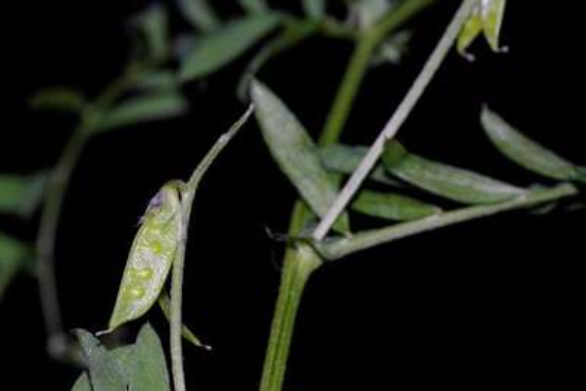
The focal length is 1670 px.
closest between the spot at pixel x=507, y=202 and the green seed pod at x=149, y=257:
the green seed pod at x=149, y=257
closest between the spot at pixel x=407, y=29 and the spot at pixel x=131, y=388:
the spot at pixel x=131, y=388
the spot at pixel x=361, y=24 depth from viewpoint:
241 mm
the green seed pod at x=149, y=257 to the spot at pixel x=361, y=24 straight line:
95 mm
